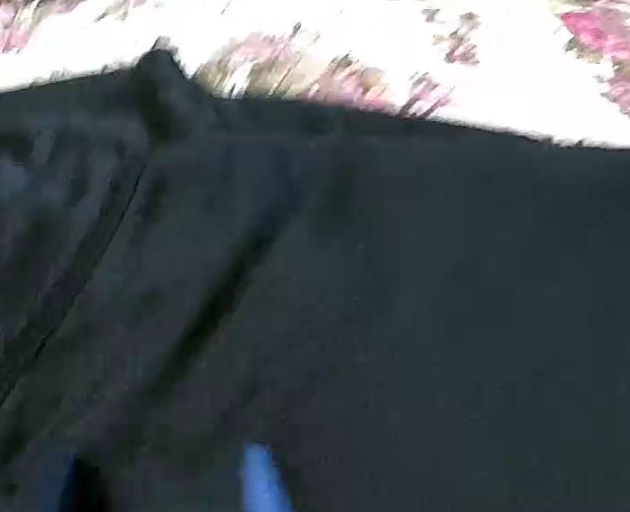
### How far does the surface at [22, 128] lie from the point of view of this shot?
(a) 21.2 centimeters (b) 10.3 centimeters
(a)

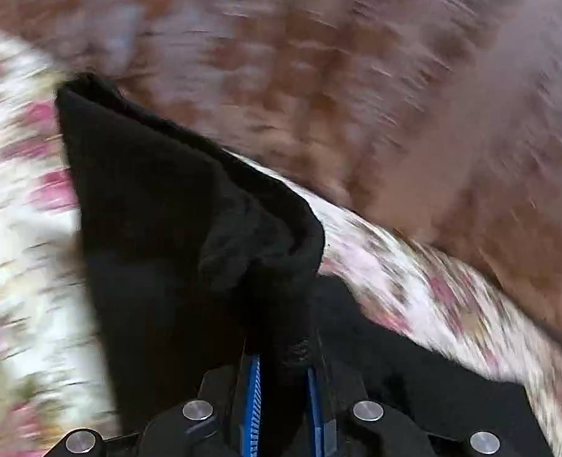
### How far does the surface at [55, 435] lie from the point of view of this shot?
(a) 9.2 centimeters (b) 26.6 centimeters (c) 15.6 centimeters
(c)

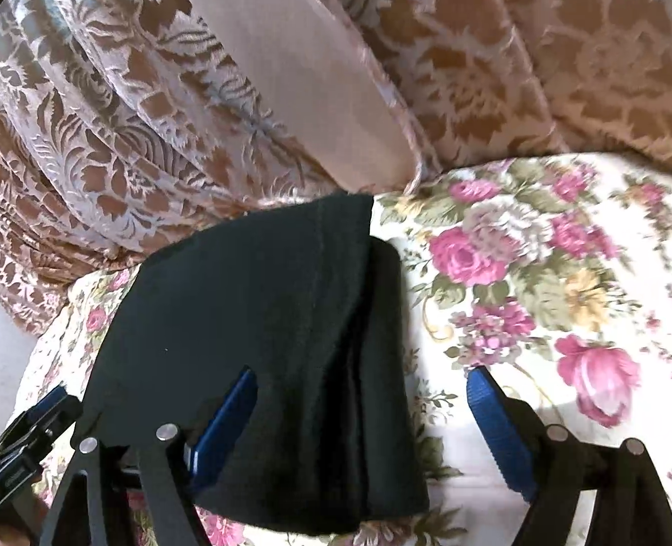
### How far does the surface at [279, 383] lie from the point of view of this shot?
(a) 10.6 centimeters (b) 14.8 centimeters (c) 29.1 centimeters (d) 20.8 centimeters
(b)

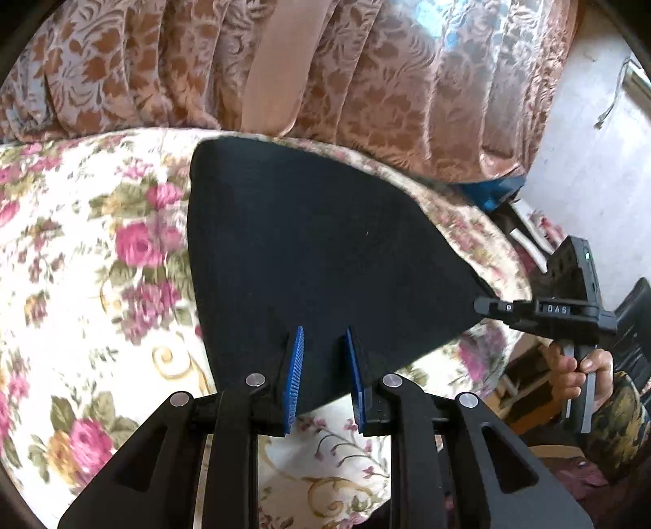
### How far does the surface at [532, 348] lie from the point of view of this shot?
(a) 43.3 centimeters (b) 121.4 centimeters (c) 72.5 centimeters
(c)

